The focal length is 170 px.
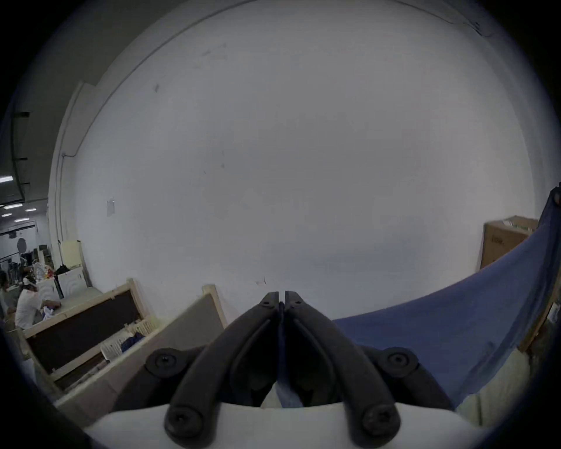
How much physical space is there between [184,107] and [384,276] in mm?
1347

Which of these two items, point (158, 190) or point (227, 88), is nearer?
point (227, 88)

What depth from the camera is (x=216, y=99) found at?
65.5 cm

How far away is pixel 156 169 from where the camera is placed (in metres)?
0.787

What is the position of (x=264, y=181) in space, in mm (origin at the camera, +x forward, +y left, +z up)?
(660, 65, 178)

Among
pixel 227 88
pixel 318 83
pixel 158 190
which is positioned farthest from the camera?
pixel 158 190

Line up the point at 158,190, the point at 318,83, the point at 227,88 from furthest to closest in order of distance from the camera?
the point at 158,190 > the point at 227,88 > the point at 318,83

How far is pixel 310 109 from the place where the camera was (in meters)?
0.574

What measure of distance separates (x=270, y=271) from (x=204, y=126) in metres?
0.778

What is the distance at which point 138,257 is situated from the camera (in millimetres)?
918

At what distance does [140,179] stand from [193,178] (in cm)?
52.4

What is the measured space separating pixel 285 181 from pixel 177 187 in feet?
1.915

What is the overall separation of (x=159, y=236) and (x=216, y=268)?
0.448m

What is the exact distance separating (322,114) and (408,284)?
823 millimetres

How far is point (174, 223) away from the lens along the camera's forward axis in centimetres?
79.3

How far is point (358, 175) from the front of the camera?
0.575 meters

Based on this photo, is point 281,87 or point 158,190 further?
point 158,190

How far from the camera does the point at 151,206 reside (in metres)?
0.825

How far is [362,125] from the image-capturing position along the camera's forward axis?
537mm

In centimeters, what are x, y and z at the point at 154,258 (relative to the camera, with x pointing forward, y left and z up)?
(86.8, 82.3, -21.7)

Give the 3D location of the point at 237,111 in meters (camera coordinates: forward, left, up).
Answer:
(0.643, 0.204, 0.529)

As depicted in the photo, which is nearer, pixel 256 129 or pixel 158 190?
pixel 256 129

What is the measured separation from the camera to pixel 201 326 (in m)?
0.596
